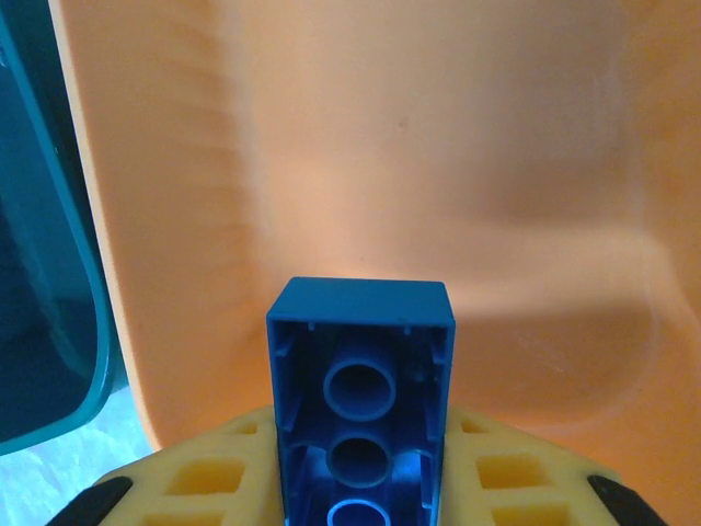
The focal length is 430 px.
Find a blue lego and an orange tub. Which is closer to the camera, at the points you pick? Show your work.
Blue lego: pixel (362, 347), depth ≈ 7.5 cm
Orange tub: pixel (502, 150), depth ≈ 13.5 cm
Depths: 7.5 < 13.5
Closer to the camera: blue lego
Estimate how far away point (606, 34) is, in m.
0.116
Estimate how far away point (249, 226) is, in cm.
17.5
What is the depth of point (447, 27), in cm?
13.7
